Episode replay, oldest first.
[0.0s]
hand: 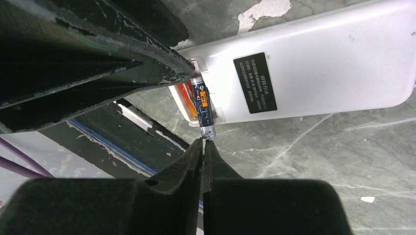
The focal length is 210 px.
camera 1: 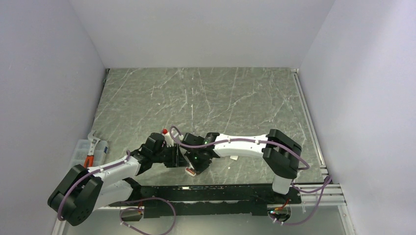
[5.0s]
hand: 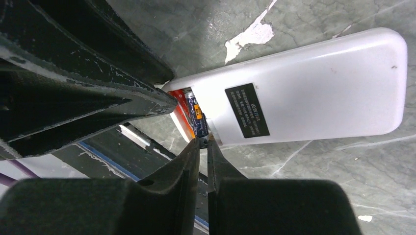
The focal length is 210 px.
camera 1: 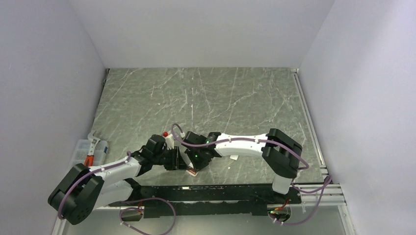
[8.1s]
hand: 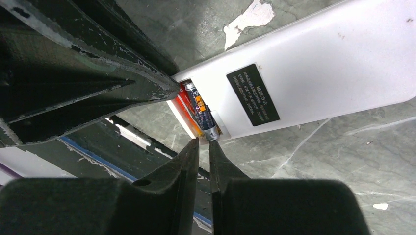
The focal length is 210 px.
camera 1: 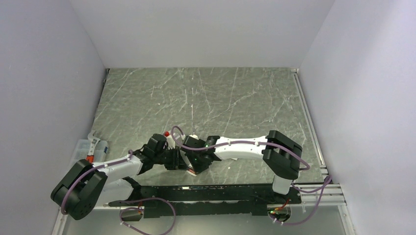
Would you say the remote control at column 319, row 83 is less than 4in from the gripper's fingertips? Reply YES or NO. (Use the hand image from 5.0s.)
YES
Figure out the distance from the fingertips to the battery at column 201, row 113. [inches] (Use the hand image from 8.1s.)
About 1in straight-line.
